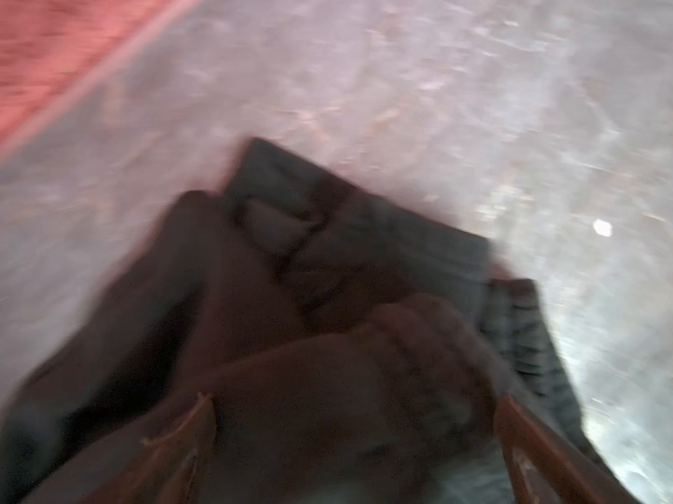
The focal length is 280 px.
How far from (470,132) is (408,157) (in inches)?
1.59

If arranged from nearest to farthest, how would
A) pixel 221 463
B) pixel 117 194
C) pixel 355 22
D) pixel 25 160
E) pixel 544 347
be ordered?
pixel 221 463 < pixel 544 347 < pixel 355 22 < pixel 117 194 < pixel 25 160

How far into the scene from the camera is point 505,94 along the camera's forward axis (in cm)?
16.9

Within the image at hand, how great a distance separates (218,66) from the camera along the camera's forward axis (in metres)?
0.21

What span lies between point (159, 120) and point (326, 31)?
0.14 m

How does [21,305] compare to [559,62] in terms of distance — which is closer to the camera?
[559,62]

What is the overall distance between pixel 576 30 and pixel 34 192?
0.40 meters

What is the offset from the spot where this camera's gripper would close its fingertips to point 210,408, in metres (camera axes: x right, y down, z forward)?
(-0.046, -0.003, 0.002)

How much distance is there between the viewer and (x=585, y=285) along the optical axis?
0.15 metres

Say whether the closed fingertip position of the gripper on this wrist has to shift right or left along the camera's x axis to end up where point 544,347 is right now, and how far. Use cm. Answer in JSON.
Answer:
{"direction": "right", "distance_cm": 10.1}

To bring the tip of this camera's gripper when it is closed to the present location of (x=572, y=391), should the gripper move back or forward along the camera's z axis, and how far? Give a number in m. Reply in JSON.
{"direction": "forward", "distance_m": 0.043}

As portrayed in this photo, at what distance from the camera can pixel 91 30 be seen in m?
0.24

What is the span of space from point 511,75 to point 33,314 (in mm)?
380

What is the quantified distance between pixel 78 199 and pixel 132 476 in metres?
0.24

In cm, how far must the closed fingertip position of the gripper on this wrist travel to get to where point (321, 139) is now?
15.8

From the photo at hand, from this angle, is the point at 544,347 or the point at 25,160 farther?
the point at 25,160

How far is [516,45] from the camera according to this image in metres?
0.17

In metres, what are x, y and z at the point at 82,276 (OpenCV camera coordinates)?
(-0.192, 0.017, 0.230)

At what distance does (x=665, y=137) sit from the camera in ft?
0.49

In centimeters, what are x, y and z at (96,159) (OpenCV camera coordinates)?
(-18.5, -6.7, 23.3)

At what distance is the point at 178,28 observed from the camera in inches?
8.75

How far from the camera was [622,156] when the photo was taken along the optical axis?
0.502 feet

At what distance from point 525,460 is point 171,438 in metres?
0.10

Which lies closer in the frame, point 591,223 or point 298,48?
point 591,223

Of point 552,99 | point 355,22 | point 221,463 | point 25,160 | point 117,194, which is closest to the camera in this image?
point 221,463

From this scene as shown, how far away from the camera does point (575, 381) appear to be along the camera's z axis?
0.15 meters

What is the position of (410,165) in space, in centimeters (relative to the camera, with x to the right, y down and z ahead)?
(4.8, -5.2, 17.9)
